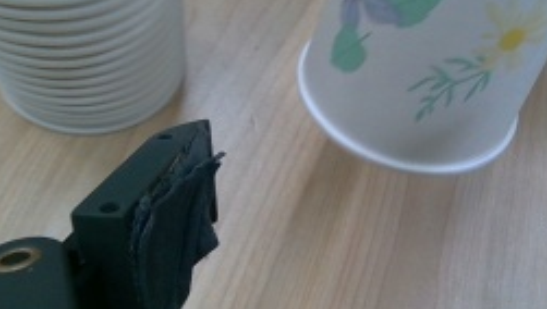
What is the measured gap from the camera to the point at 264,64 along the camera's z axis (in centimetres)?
21.7

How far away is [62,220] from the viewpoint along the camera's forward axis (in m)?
0.176

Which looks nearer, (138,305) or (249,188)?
(138,305)

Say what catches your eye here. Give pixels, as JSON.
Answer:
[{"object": "cup", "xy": [443, 22]}]

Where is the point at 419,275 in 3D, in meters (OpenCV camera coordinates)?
(0.057, 0.047, 0.180)

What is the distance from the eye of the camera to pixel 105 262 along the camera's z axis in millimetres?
68

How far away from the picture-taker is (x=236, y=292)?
171 mm

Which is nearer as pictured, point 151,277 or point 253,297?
point 151,277

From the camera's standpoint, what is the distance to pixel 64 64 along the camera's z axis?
154 millimetres

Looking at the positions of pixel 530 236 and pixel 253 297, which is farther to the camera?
pixel 530 236

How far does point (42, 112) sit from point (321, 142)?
105 mm

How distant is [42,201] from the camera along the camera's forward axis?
0.588 ft

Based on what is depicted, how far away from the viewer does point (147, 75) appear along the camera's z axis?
0.178 metres

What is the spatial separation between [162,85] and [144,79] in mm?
13

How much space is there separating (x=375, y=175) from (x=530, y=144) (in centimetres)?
8.3

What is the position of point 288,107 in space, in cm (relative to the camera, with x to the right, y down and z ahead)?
(0.7, -2.1, 20.8)

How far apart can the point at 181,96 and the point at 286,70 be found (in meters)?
0.048

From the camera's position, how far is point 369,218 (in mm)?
188
